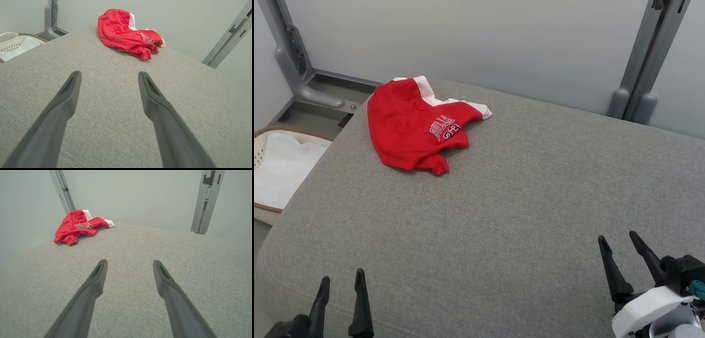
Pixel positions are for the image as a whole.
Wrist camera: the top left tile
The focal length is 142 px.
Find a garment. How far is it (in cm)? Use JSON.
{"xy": [127, 36], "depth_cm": 36.1}
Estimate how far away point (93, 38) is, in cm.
40.0
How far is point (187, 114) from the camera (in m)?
0.253
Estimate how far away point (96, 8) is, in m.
0.853
